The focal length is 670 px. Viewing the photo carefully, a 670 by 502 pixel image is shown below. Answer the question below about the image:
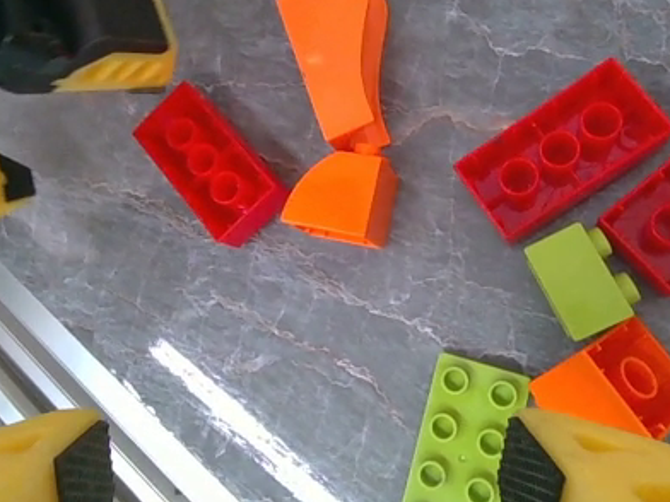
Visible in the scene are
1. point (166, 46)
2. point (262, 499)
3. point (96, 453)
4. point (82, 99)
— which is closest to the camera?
point (96, 453)

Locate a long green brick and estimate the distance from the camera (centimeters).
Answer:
(465, 460), 23.0 centimeters

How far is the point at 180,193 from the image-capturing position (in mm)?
261

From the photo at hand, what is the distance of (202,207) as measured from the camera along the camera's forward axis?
0.258 m

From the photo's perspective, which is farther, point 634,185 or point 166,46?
point 634,185

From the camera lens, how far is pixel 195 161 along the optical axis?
0.859 feet

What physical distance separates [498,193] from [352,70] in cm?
6.7

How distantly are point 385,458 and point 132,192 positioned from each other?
6.07 inches

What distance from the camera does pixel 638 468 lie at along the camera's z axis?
76 mm

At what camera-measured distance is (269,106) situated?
0.279 metres

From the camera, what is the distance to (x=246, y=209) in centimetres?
25.3

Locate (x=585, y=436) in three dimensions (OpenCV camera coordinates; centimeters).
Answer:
(3.0, 2.2, 8.5)

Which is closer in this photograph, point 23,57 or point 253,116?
point 23,57

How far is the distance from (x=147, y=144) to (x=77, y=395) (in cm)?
11.3

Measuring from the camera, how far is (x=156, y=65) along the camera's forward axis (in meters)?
0.203

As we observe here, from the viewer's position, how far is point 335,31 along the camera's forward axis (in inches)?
9.45

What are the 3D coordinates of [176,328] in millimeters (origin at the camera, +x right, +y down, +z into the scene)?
(-66, 32, 278)
